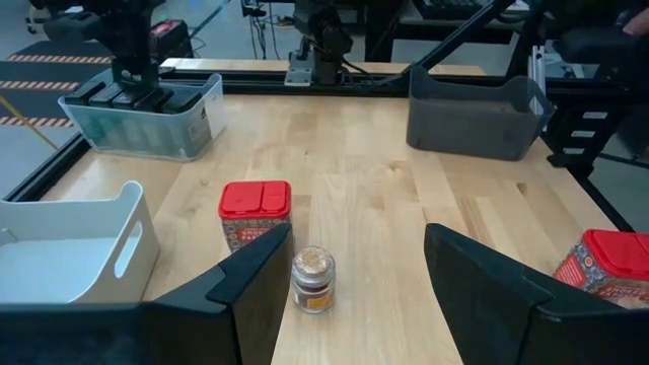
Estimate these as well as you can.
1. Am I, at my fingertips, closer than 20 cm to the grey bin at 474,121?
no
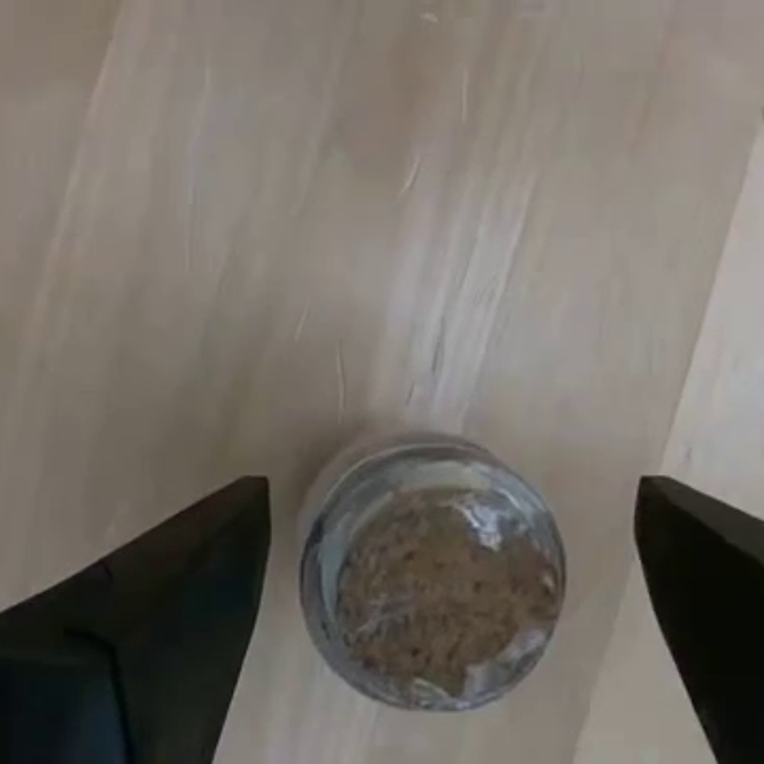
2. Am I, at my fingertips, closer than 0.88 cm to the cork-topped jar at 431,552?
no
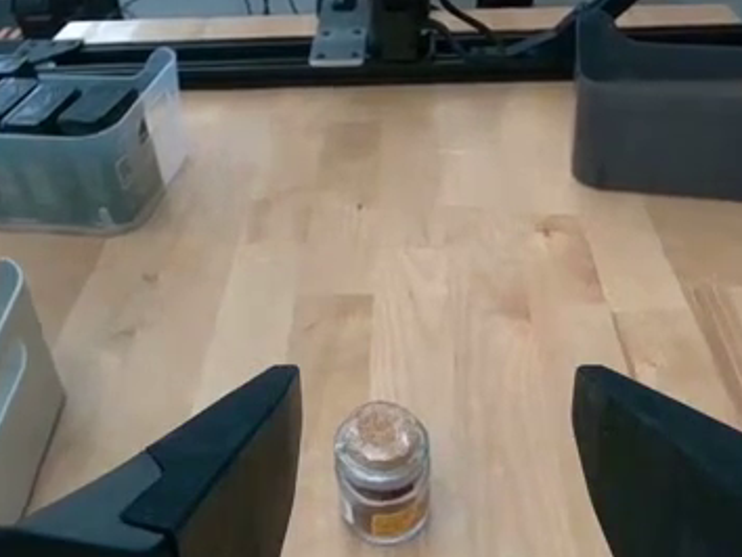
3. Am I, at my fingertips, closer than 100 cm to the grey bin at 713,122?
yes
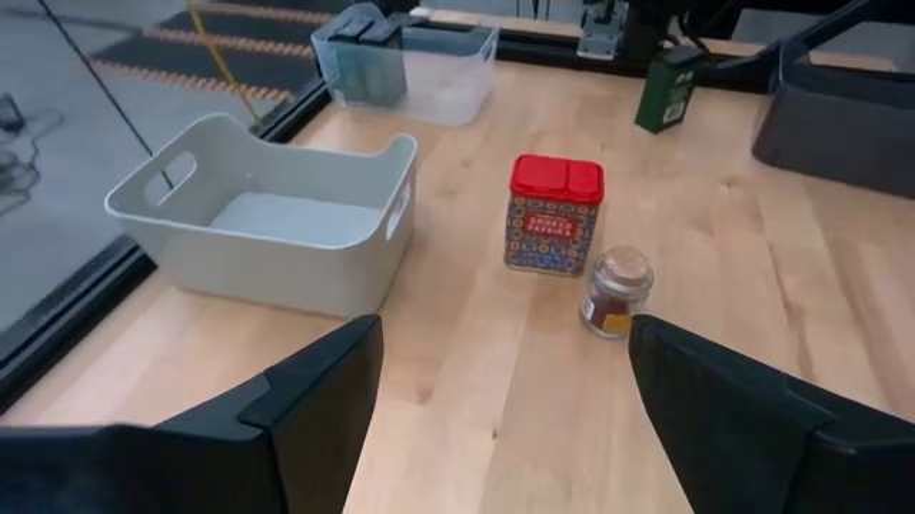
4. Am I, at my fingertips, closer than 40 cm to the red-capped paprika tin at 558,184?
yes
